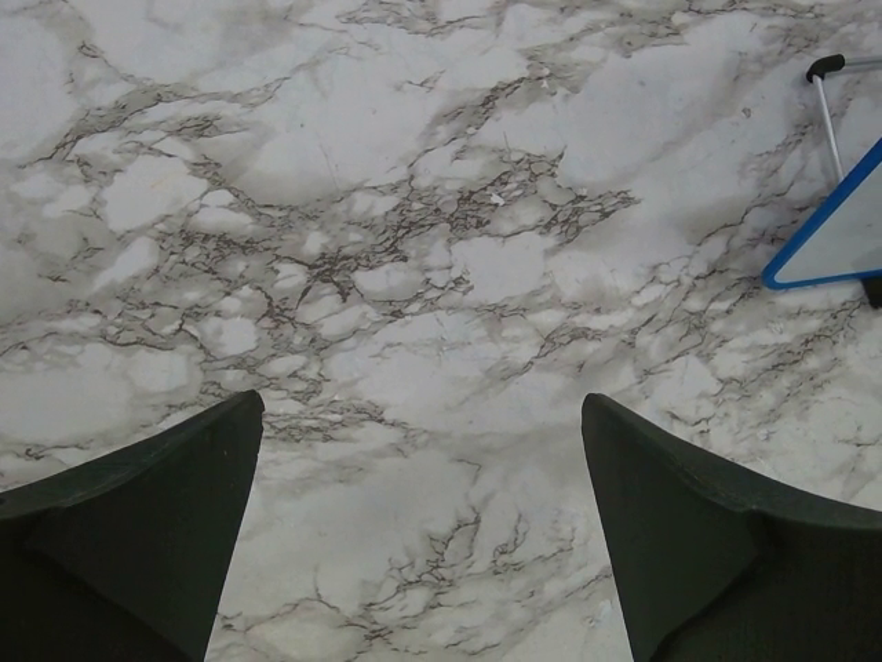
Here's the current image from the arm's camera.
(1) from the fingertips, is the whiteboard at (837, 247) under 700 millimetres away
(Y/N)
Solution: Y
